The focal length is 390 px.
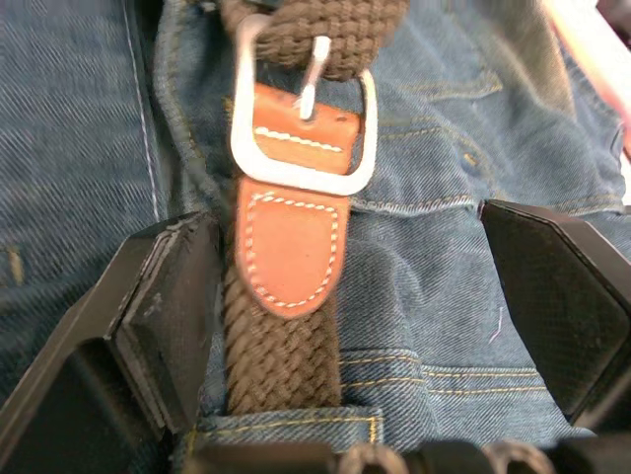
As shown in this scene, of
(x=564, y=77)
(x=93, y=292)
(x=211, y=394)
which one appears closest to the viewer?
(x=93, y=292)

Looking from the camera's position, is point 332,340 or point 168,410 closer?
point 168,410

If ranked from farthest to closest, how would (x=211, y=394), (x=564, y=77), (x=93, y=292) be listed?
(x=564, y=77) → (x=211, y=394) → (x=93, y=292)

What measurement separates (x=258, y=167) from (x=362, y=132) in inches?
1.21

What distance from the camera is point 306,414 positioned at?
0.291 ft

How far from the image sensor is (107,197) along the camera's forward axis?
0.313 feet

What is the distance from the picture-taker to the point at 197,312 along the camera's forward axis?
7.8 cm

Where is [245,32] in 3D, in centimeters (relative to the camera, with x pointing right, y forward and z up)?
(-1.8, 9.4, 4.9)

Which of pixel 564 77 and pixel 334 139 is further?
pixel 564 77

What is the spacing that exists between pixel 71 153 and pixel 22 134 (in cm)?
1.1

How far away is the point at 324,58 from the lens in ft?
0.309

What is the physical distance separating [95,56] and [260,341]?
92 mm

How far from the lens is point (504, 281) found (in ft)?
0.298

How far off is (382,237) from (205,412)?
0.076m

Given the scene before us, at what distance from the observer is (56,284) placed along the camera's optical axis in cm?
8.4

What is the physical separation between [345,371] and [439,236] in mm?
64

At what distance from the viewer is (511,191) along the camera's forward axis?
0.198m

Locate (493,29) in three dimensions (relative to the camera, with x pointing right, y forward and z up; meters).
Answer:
(0.115, 0.253, 0.132)

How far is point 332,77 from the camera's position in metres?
0.102

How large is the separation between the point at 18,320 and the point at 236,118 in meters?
0.063

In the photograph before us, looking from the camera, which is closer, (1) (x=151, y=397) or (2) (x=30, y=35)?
(1) (x=151, y=397)

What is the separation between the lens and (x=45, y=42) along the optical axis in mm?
106

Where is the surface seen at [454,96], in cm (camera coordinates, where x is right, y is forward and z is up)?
(7.3, 20.7, 7.2)
